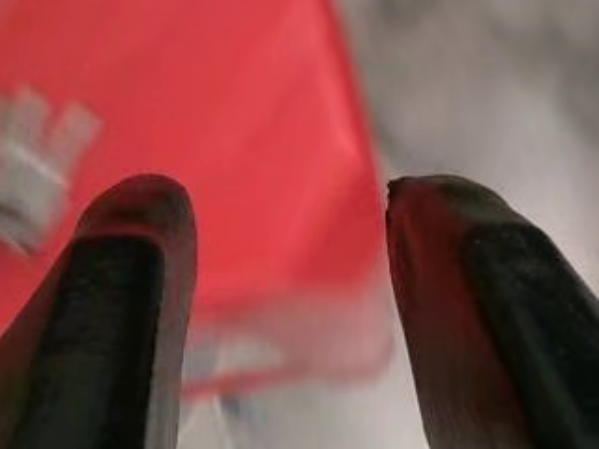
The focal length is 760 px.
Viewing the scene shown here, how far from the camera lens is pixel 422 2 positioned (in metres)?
0.752

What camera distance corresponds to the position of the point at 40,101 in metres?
0.257

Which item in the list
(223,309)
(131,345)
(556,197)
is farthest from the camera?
(556,197)

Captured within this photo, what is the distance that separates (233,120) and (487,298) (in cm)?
19.7

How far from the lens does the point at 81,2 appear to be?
0.870 feet

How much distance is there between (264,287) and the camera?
0.248m

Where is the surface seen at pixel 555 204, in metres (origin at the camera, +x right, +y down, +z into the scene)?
(0.232, -0.019, 0.700)

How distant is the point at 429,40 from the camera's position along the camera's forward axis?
74.1cm

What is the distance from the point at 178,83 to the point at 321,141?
2.12 inches

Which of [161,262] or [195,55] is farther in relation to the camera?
[195,55]

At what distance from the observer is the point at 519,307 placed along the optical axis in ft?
0.217

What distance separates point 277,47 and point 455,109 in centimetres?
48.7

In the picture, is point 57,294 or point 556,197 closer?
point 57,294

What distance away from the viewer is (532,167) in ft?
2.321

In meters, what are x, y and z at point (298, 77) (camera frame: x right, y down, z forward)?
(-0.001, -0.051, 0.260)

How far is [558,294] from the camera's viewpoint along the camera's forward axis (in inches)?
2.61

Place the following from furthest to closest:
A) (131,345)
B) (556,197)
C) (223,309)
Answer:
1. (556,197)
2. (223,309)
3. (131,345)

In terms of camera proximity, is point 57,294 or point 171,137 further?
point 171,137

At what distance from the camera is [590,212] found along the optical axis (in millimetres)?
699

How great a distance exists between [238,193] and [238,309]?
0.038 metres

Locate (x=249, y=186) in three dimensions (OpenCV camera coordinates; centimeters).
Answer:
(-1.7, -1.3, 25.3)

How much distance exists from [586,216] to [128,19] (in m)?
0.545
